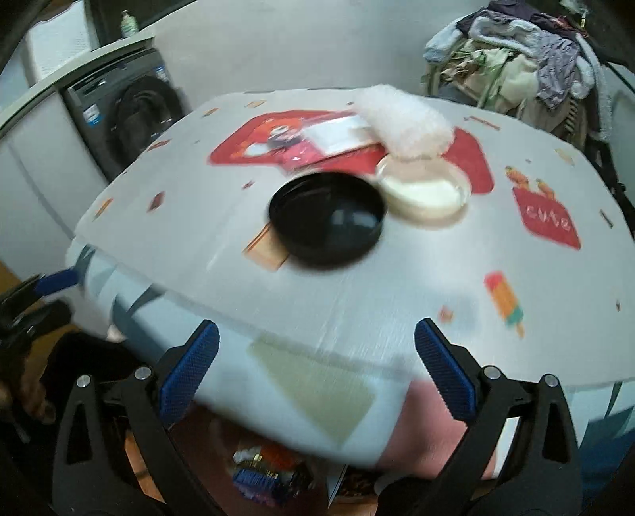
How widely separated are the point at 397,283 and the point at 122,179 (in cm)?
49.8

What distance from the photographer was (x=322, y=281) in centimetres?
17.1

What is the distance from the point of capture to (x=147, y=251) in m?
0.216

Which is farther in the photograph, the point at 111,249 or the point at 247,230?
the point at 111,249

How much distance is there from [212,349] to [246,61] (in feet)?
4.109

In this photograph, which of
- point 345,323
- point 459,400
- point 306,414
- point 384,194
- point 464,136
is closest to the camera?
point 459,400

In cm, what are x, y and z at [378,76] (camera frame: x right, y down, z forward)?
(28.1, -81.8, 88.4)

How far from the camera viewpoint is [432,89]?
766 mm

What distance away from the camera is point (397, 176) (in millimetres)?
224

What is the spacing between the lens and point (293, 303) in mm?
163

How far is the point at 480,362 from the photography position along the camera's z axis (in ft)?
0.389

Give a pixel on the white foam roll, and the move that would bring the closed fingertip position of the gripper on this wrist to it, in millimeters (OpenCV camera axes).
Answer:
(401, 119), offset (79, -166, 71)

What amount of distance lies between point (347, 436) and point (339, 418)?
0.013 metres

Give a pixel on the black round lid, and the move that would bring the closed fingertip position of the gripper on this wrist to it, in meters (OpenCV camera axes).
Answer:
[328, 220], offset (0.007, -0.065, 0.075)

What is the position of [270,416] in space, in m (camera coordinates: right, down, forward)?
(-0.030, 0.101, 0.126)

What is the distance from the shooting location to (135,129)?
79.2cm

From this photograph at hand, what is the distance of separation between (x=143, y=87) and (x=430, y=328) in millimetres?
1278

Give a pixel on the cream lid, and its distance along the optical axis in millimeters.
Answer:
(425, 193), 212 millimeters

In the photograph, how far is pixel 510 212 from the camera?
7.31 inches

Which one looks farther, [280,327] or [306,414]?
[280,327]
